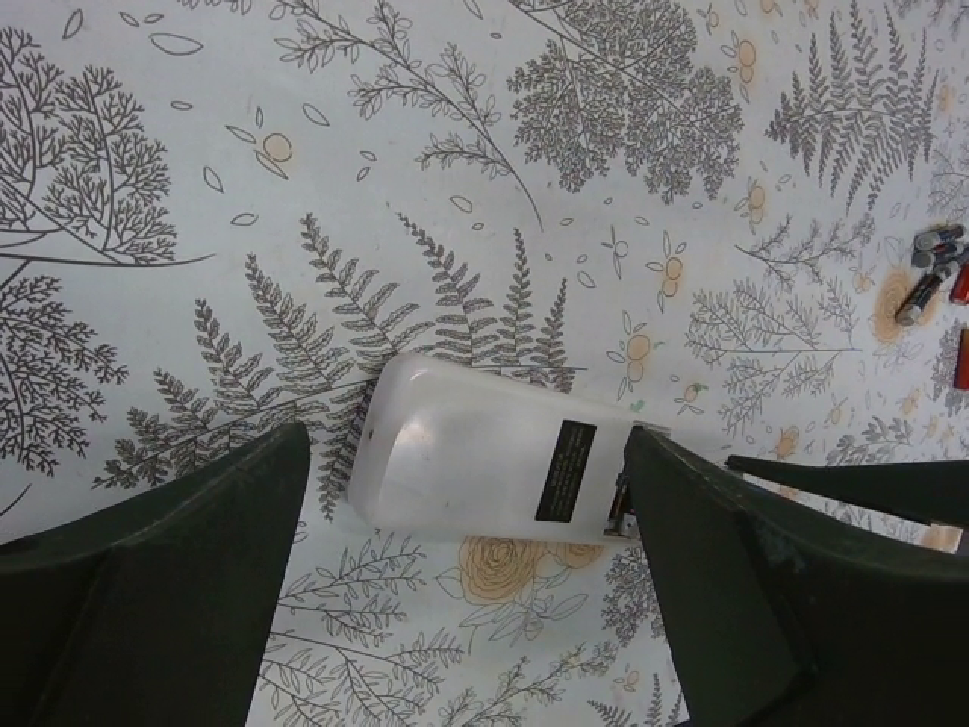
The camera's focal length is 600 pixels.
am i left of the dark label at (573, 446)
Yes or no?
yes
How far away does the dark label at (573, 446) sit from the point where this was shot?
0.209 m
